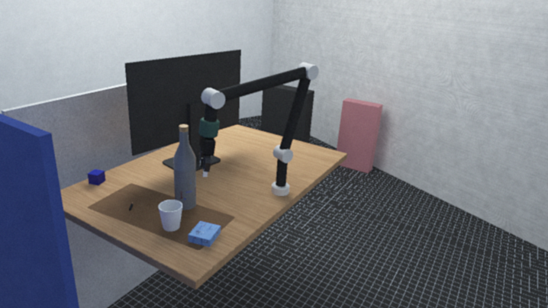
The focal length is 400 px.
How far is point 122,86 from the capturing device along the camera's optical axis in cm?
173.2

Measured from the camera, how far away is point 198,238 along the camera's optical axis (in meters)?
1.212

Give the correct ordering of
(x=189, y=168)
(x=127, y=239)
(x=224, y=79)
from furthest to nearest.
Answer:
(x=224, y=79) → (x=189, y=168) → (x=127, y=239)

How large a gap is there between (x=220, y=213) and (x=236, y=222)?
3.11 inches

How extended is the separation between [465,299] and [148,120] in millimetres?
1941

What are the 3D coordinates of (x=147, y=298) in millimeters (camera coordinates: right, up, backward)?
(-664, -760, -2079)

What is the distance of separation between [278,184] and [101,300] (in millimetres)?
1149

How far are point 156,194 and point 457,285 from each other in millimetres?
1830

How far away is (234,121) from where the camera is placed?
1891 millimetres

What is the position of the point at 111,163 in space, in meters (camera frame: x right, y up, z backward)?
(-0.743, -0.044, -1.790)

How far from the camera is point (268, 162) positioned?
71.21 inches

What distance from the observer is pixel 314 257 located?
2.498 meters

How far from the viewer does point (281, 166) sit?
4.902 feet

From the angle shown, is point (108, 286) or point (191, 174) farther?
point (108, 286)

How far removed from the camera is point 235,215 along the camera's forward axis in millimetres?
1387

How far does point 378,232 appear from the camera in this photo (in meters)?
2.804
